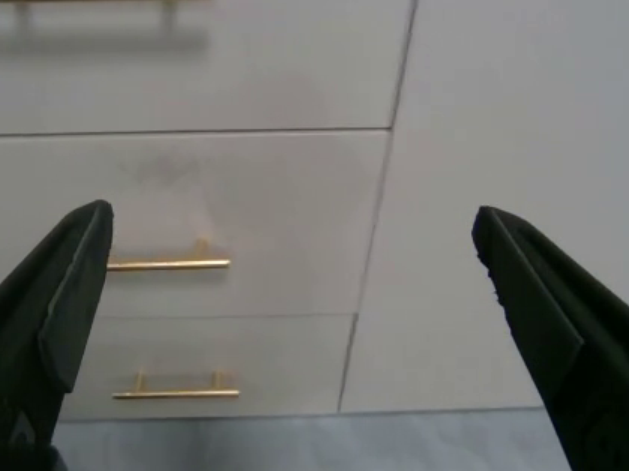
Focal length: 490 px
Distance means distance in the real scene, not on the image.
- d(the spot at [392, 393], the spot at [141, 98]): 489 mm
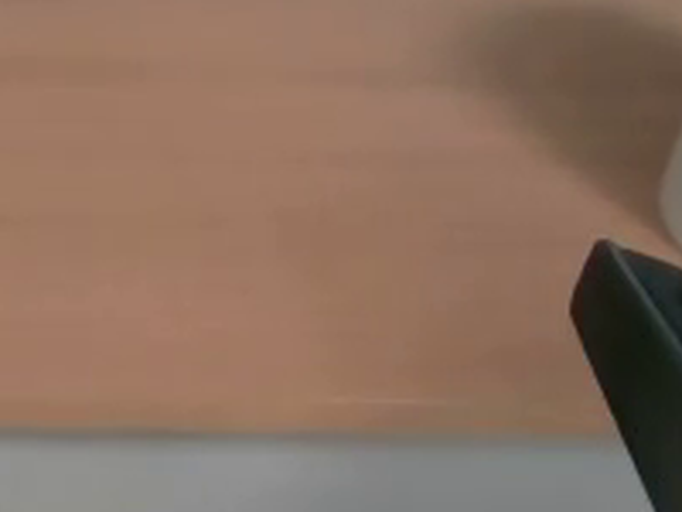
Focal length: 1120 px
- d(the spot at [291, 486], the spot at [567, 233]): 169 mm
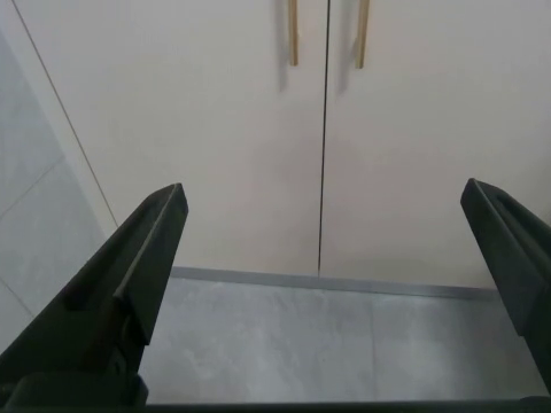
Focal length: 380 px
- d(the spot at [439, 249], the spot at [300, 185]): 298 mm
